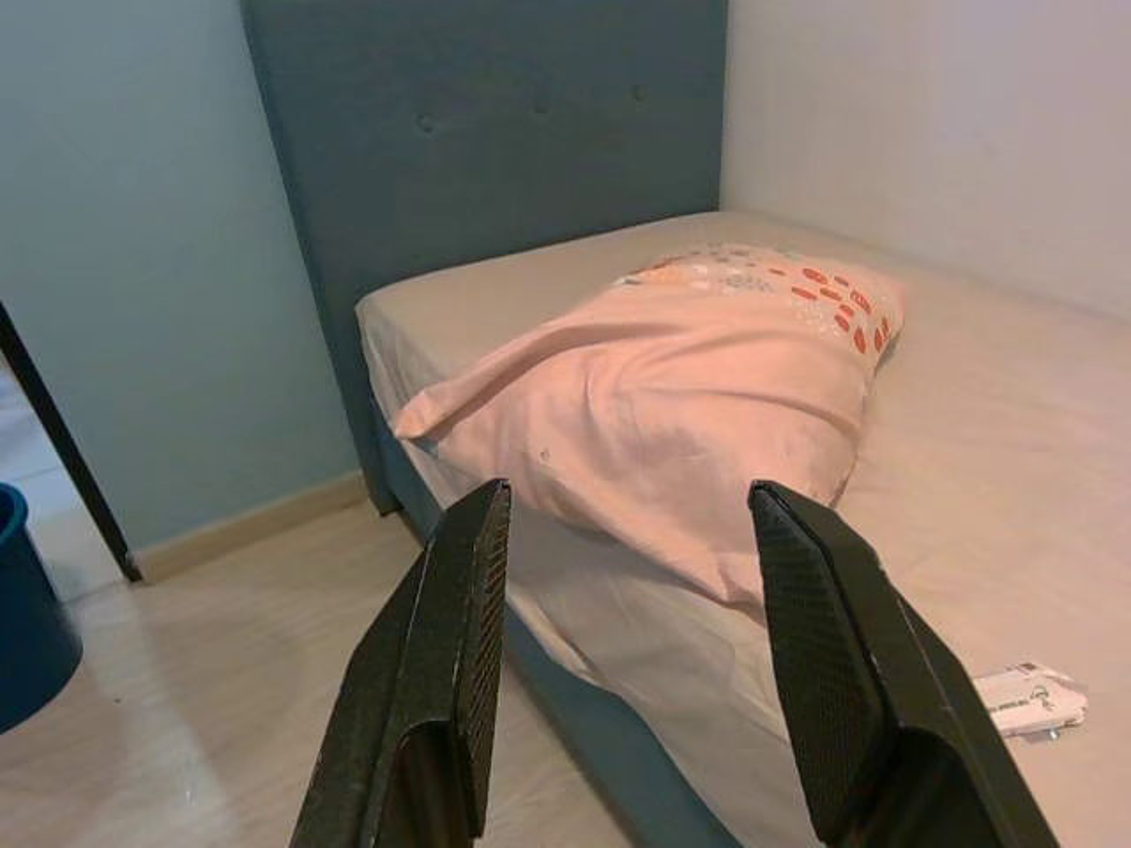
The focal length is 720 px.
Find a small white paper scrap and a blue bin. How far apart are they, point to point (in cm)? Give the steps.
Small white paper scrap: pixel (1025, 695), depth: about 45.6 cm
Blue bin: pixel (27, 608), depth: about 97.4 cm
Offset across the image: about 103.4 cm
Depth offset = 97.4 - 45.6 = 51.8 cm
Straight-line distance = sqrt(offset across the image^2 + depth offset^2) = sqrt(103.4^2 + 51.8^2) = 115.6 cm
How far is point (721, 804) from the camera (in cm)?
55.7
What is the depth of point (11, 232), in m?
0.95
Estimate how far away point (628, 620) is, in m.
0.61
